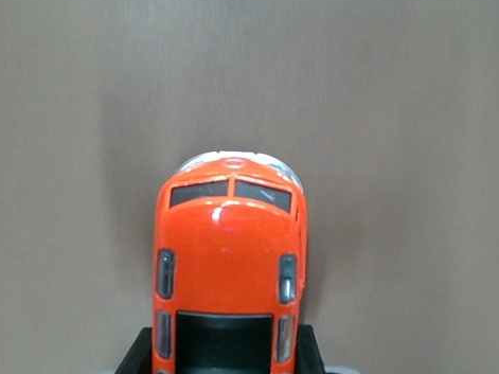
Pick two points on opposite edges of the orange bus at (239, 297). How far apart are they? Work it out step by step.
Physical size ~ 4.2 cm
Endpoints: (153, 296), (300, 298)
Size in the image = sqrt((300 - 153)**2 + (298 - 296)**2) = 147 px
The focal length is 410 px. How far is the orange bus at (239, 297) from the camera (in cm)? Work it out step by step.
Depth = focal length * physical size / size in the image = 410 * 4.2 / 147 = 11.7 cm
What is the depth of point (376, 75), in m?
0.162
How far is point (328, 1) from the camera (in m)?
0.159
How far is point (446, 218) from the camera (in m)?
0.168
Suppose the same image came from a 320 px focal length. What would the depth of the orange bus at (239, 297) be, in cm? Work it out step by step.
Depth = focal length * physical size / size in the image = 320 * 4.2 / 147 = 9.1 cm
